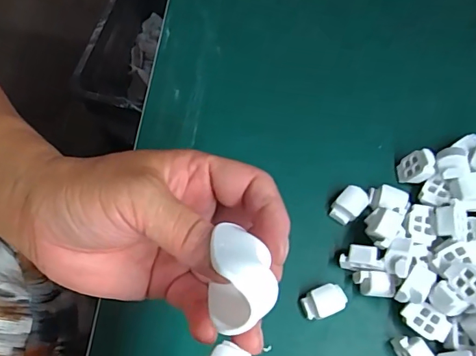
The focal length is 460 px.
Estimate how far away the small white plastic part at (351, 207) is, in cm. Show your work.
Edge pixels: (362, 189), (335, 220)
Actual size ≈ 2.8 cm
Size in pixels = sqrt((362 - 335)^2 + (220 - 189)^2) = 41 px
Distance from the camera = focal length * actual size / size in pixels = 460 * 2.8 / 41 = 31.4 cm
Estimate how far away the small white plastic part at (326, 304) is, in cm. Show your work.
Edge pixels: (303, 312), (343, 291)
Actual size ≈ 2.9 cm
Size in pixels = sqrt((343 - 303)^2 + (312 - 291)^2) = 45 px
Distance from the camera = focal length * actual size / size in pixels = 460 * 2.9 / 45 = 29.6 cm
